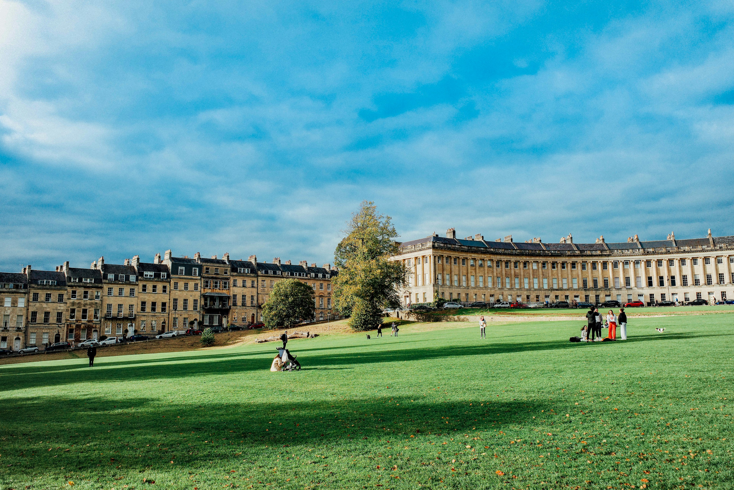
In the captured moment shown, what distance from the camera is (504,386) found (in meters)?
14.1

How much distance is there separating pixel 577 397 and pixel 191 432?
31.2ft

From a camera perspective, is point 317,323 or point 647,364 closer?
point 647,364

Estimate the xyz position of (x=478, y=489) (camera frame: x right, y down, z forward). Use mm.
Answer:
(1719, 3753, 7219)

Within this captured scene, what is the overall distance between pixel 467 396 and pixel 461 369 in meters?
5.36

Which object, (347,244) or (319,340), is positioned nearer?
(319,340)

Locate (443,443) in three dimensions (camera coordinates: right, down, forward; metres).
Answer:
(1.50, 3.90, 9.25)

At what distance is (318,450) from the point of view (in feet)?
29.9

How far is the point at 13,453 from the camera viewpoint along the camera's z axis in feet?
30.7

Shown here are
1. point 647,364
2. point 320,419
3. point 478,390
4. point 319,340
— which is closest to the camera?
point 320,419

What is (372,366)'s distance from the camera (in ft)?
69.3

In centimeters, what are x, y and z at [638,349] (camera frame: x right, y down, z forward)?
(1199, 464, 2078)

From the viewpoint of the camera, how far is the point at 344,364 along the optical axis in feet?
74.8

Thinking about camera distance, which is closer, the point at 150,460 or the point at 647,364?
the point at 150,460

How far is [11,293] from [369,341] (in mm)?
66481

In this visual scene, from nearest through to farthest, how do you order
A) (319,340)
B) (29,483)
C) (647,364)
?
(29,483) < (647,364) < (319,340)

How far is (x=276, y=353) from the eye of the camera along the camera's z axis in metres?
35.4

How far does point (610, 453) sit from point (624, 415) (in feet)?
8.28

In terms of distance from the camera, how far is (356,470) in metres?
8.03

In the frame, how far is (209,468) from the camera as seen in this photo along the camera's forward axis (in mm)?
8344

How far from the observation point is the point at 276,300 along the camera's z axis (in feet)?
248

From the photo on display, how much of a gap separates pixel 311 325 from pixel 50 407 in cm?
6169

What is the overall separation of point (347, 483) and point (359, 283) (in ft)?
165
